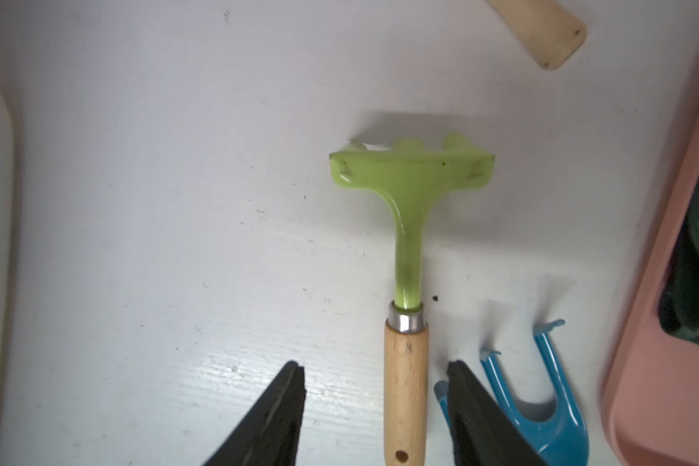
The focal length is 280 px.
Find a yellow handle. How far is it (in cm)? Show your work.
Location: (405, 345)
Edges: (384, 393), (427, 394)
Apparent size = sqrt((427 - 384)^2 + (394 - 393)^2) = 43 px
Actual size: about 2.2 cm
Depth = focal length * actual size / apparent size = 280 * 2.2 / 43 = 14.3 cm
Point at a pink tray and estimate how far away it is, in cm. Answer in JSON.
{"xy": [684, 398], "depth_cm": 15.2}
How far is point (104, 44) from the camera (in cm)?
15.4
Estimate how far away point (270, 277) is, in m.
0.161
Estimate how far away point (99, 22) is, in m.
0.153
